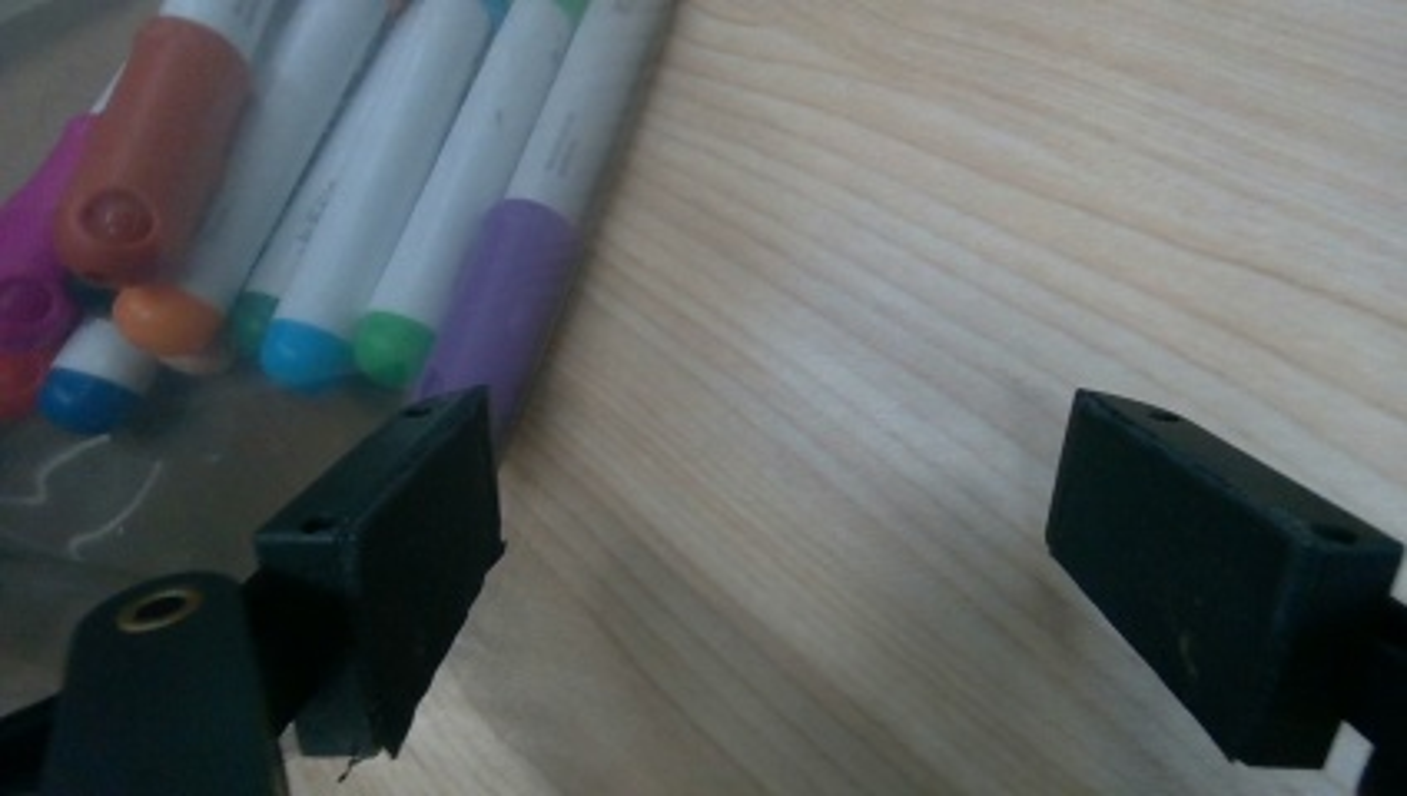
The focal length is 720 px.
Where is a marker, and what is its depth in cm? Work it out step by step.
Position in the image: (489, 131)
Edges: (435, 170), (495, 198)
Apparent size = sqrt((495 - 435)^2 + (198 - 170)^2) = 66 px
True size: about 1.3 cm
Distance = focal length * true size / apparent size = 720 * 1.3 / 66 = 14.2 cm
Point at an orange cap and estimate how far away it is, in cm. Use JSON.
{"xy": [144, 184], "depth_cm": 11.5}
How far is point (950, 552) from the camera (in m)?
0.110
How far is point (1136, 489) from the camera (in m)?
0.078
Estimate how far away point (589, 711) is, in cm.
10.9
